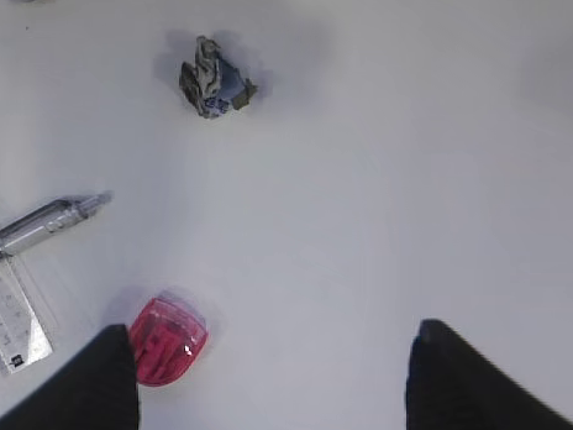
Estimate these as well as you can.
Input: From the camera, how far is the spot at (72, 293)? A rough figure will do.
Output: The depth is 32 centimetres.
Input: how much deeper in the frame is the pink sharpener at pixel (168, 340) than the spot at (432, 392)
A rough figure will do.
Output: It's 21 centimetres deeper.
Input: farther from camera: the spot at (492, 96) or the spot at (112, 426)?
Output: The spot at (492, 96), it's more distant.
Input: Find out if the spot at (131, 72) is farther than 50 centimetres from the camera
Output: No.
